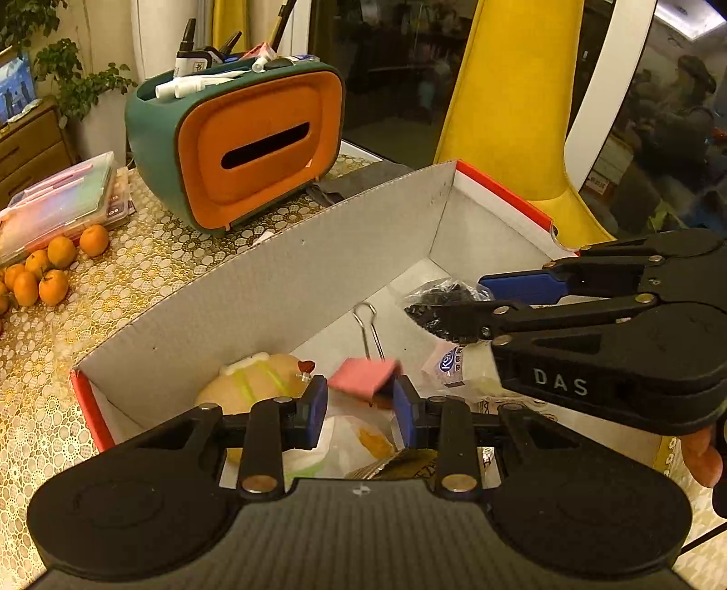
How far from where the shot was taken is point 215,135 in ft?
0.738

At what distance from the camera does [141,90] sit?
228mm

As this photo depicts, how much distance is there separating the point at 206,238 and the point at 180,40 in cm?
125.7

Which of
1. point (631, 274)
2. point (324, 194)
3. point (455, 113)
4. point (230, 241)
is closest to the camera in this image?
point (631, 274)

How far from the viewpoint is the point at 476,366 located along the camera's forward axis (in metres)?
0.173

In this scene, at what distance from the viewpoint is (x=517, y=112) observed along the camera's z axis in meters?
0.325

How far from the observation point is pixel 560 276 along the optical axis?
0.148 m

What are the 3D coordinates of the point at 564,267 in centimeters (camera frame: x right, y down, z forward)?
(10.1, -1.7, 14.7)

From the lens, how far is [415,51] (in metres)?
1.600

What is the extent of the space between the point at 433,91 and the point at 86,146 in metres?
1.900

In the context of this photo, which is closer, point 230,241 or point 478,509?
point 478,509

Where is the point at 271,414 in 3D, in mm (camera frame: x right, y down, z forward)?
(-25, 32, 90)

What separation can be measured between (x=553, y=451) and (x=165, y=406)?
0.190 m

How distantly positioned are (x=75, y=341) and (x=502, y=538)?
1.076 feet

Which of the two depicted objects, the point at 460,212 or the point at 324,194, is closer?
the point at 460,212

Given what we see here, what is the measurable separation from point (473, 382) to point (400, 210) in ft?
0.410

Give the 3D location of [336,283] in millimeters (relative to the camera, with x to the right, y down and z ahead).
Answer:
(-16, -12, 230)

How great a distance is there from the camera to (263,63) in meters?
0.261

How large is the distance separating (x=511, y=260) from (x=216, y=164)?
9.75 inches

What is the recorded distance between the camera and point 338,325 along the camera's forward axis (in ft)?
0.858

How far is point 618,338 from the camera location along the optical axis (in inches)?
3.05

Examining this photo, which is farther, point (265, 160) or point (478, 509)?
point (265, 160)

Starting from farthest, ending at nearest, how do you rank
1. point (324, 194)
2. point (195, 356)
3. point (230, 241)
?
point (324, 194) > point (230, 241) > point (195, 356)
